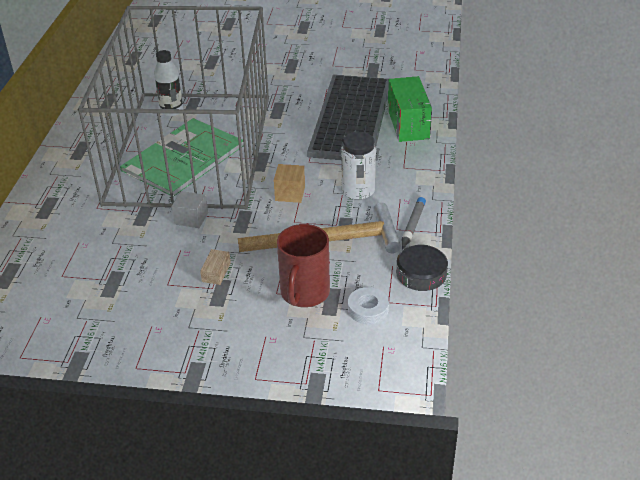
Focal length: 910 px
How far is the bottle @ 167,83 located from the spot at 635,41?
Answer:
Approx. 2.12 metres
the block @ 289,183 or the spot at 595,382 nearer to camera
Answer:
The block @ 289,183
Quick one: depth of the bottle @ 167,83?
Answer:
Approx. 1.87 metres
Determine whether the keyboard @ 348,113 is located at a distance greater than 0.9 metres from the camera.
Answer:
Yes
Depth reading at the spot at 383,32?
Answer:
Approx. 2.18 metres
